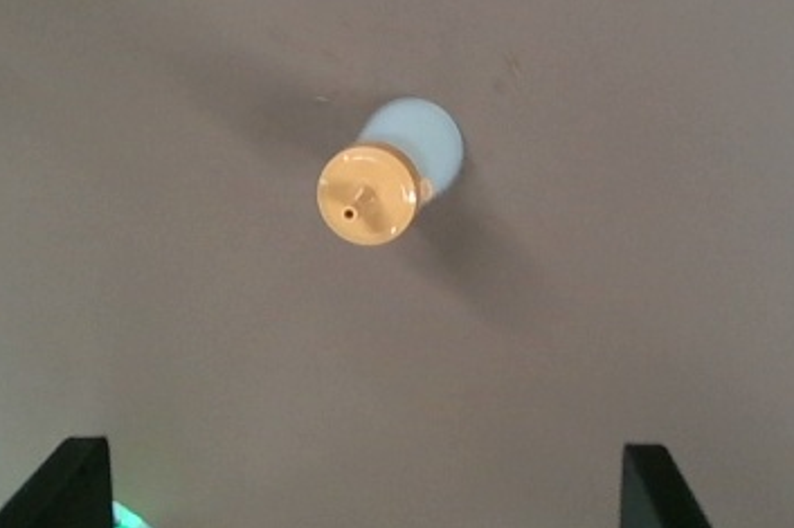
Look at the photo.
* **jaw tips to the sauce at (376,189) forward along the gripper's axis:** 28.0cm
